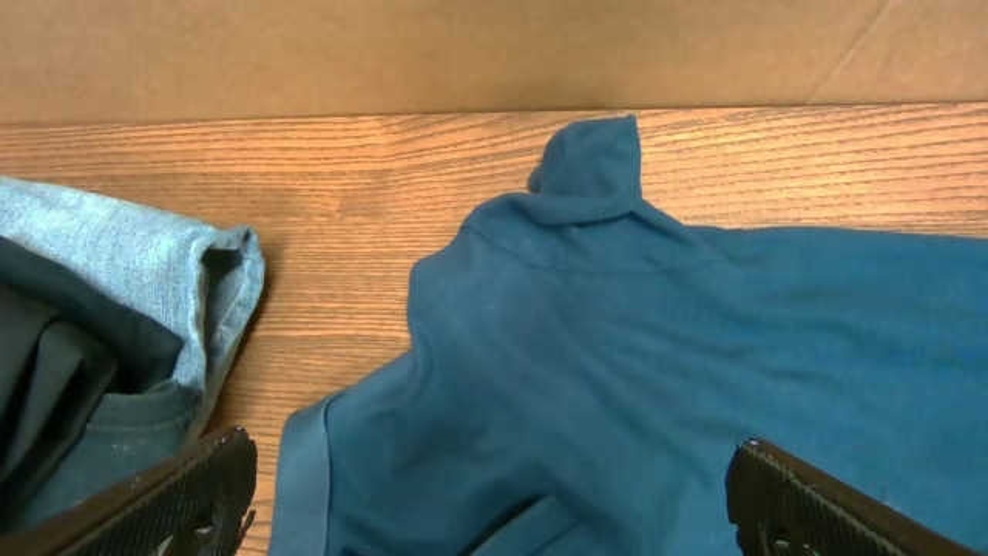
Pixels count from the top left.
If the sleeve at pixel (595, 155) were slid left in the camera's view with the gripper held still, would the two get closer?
yes
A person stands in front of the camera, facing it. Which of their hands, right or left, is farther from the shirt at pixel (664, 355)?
right
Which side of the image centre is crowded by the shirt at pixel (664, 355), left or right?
right
